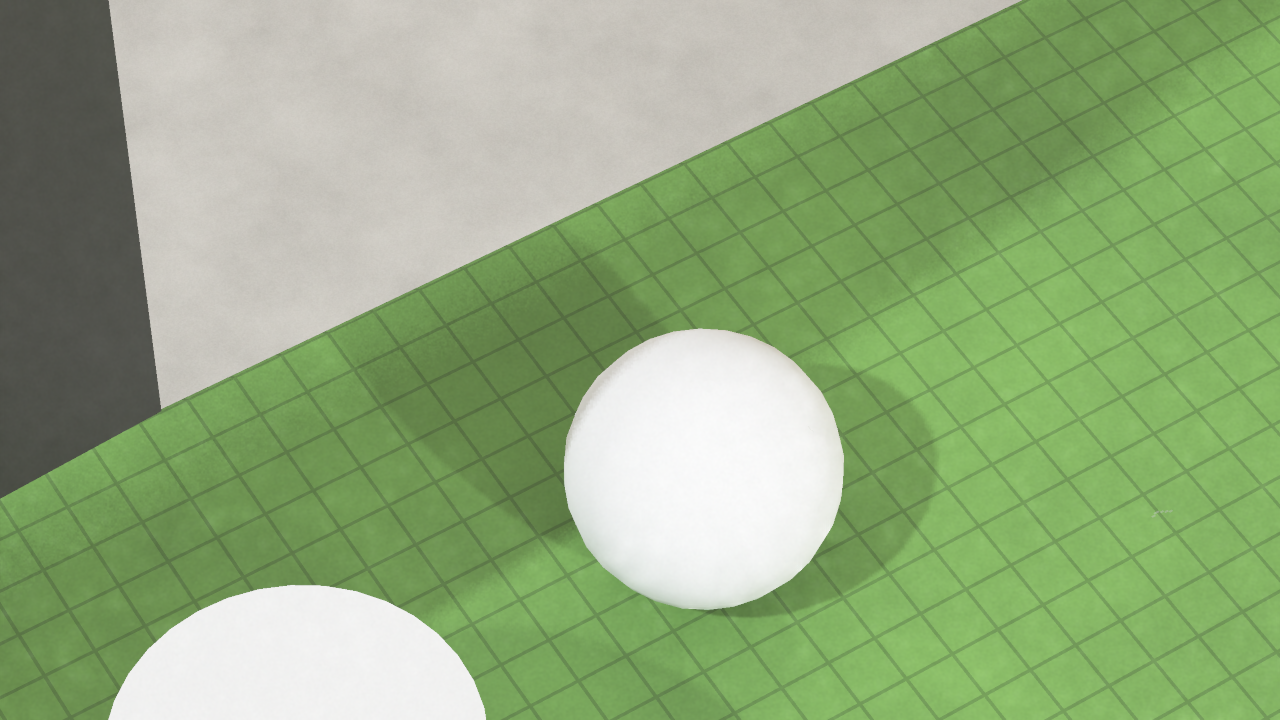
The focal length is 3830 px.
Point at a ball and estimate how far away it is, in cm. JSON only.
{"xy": [703, 469], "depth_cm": 62.9}
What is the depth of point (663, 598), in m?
0.645
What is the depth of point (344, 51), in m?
1.648
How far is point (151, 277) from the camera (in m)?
1.573
